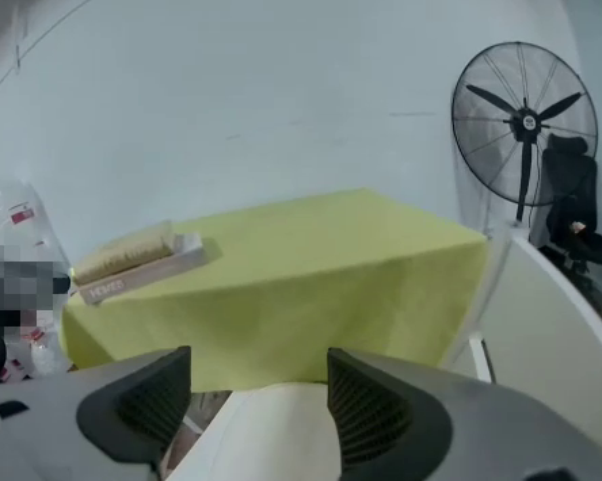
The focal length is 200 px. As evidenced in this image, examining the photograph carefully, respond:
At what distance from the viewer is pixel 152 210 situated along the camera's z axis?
80.7 centimetres

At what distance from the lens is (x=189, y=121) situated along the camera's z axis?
0.715m

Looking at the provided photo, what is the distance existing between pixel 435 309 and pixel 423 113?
3.149 ft

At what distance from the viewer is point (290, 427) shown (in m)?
0.328

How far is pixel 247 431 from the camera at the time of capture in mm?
314

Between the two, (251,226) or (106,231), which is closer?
(251,226)

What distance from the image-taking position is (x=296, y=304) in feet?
1.067

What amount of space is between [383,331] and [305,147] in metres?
0.752

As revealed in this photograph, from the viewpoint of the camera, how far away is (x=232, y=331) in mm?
332

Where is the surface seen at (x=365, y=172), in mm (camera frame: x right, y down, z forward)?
(298, -307, 930)

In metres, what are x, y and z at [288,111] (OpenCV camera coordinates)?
(-0.035, -0.534, 0.786)

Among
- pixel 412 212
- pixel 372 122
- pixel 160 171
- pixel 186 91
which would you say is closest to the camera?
pixel 412 212

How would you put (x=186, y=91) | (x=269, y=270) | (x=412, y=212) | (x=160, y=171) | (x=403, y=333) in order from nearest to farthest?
(x=269, y=270), (x=403, y=333), (x=412, y=212), (x=186, y=91), (x=160, y=171)

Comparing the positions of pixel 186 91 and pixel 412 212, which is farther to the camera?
pixel 186 91

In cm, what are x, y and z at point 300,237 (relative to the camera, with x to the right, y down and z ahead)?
(-0.1, -0.6, 44.5)

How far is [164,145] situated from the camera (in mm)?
724

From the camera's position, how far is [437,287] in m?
0.349

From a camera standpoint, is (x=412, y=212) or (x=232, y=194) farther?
(x=232, y=194)

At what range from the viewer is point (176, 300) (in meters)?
0.292

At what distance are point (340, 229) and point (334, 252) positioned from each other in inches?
4.58

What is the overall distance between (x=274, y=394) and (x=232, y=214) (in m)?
0.647

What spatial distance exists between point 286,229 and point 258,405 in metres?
0.427

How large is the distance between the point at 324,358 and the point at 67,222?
1.458 m
